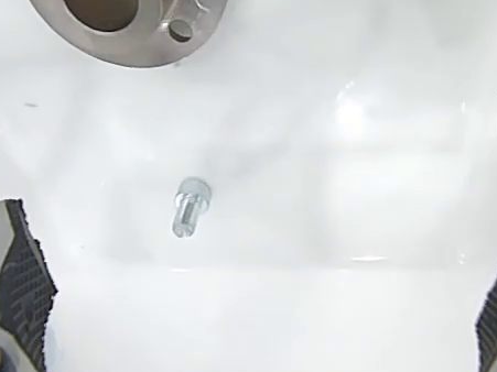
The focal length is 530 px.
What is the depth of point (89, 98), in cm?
17.0
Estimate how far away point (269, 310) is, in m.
0.249
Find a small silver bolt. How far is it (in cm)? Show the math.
Pixel: (191, 199)
Endpoints: (180, 237), (200, 178)
Size in the image = √((200 − 180)² + (237 − 178)²) = 62 px
True size ≈ 2.3 cm
Depth = focal length × true size / size in the image = 530 × 2.3 / 62 = 19.7 cm
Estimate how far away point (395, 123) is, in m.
0.171
